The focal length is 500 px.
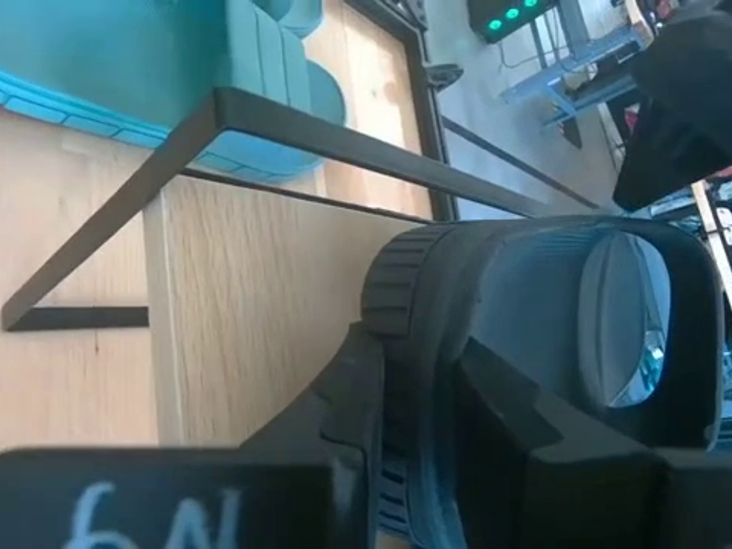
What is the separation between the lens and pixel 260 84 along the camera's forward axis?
292 mm

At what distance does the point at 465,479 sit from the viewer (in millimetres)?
83

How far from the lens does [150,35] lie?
0.278 m

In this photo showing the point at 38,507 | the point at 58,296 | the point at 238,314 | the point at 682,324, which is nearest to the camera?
the point at 38,507

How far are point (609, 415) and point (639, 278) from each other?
0.161ft

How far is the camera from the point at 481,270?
101 mm

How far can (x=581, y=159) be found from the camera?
3.956 metres

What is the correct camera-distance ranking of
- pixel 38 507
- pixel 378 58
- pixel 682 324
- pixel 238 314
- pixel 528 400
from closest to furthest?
1. pixel 38 507
2. pixel 528 400
3. pixel 238 314
4. pixel 682 324
5. pixel 378 58

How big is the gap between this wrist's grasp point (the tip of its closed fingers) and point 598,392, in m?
0.094

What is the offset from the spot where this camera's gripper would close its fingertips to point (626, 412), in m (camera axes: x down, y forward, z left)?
(0.030, 0.062, -0.081)

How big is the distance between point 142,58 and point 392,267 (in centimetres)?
24.0

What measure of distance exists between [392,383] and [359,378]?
19 mm

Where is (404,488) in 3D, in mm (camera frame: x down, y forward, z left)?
(40, 93, -7)

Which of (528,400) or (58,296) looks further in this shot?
(58,296)

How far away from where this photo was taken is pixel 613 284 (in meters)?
0.172

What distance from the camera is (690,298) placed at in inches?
6.51

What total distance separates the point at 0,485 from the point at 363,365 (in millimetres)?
55

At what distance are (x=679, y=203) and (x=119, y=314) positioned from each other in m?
3.106

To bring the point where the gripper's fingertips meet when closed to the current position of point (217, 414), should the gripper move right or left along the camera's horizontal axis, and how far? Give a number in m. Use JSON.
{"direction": "left", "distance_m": 0.042}

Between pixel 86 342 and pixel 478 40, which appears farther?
pixel 478 40

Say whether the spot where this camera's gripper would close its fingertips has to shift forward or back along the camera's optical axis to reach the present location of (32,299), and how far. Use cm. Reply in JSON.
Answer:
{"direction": "forward", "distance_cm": 9.4}

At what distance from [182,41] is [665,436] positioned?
0.309 metres

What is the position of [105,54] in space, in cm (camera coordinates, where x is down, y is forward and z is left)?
(-11.5, 25.5, 13.6)

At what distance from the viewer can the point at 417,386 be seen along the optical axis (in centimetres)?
9.2

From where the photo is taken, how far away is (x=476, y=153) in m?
2.629

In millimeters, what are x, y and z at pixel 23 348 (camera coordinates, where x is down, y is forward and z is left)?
(33, 220, 154)

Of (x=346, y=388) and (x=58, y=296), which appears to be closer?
(x=346, y=388)
